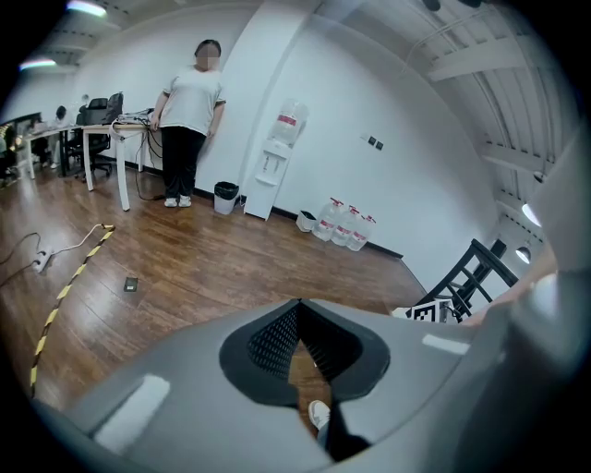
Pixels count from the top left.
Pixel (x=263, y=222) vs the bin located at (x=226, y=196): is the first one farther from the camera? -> Yes
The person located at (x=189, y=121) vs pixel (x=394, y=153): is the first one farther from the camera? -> No
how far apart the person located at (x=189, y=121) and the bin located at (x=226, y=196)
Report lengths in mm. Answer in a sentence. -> The distance separating the person located at (x=189, y=121) and the bin located at (x=226, y=196) is roughly 758 mm.
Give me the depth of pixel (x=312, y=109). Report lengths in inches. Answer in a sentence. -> Seen from the camera, pixel (x=312, y=109) lies at a depth of 49.2 in.
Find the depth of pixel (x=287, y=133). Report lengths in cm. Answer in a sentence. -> Pixel (x=287, y=133) lies at roughly 123.6 cm from the camera.
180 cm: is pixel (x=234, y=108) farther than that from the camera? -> No
